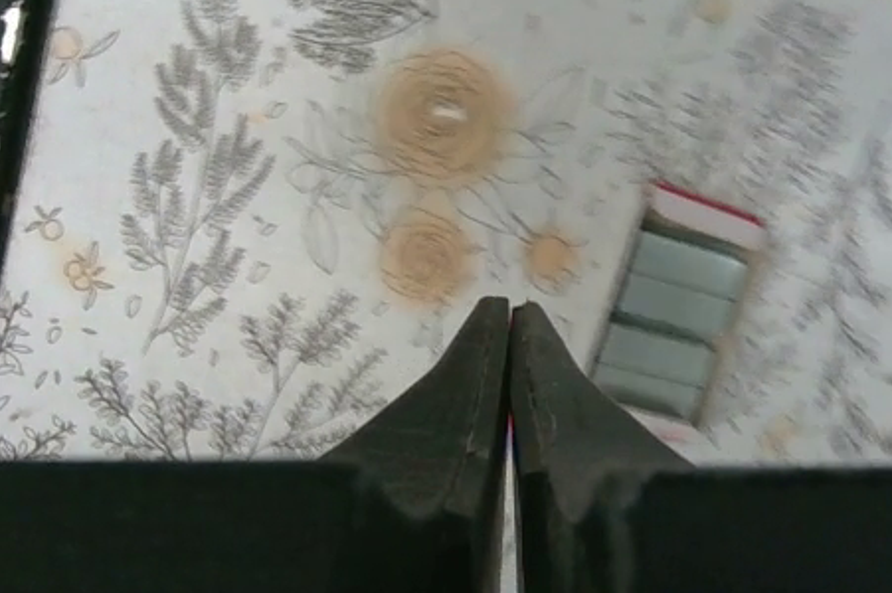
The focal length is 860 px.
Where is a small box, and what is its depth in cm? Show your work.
Pixel: (701, 240)
Edge pixels: (617, 285), (732, 323)
Size in pixels = sqrt((732 - 617)^2 + (323 - 285)^2) = 121 px
True size: about 4.1 cm
Depth = focal length * true size / size in pixels = 860 * 4.1 / 121 = 29.1 cm
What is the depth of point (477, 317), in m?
0.13
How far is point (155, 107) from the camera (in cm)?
23.8
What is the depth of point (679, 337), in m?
0.28
